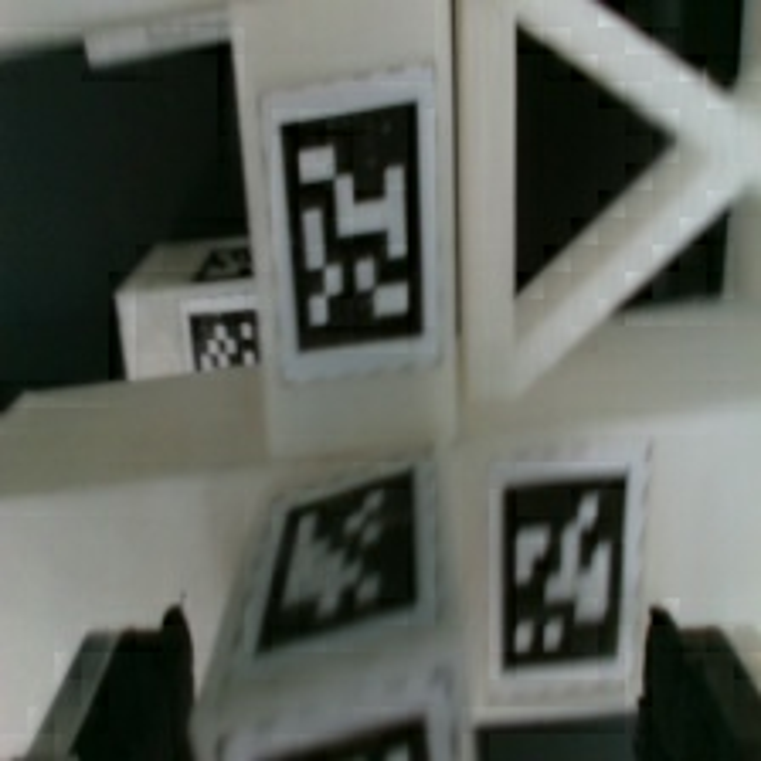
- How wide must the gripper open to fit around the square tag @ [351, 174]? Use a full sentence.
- The true width of the square tag @ [351, 174] is 23 millimeters.
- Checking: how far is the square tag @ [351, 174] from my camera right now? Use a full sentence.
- The image puts the square tag @ [351, 174] at a depth of 77 millimeters.
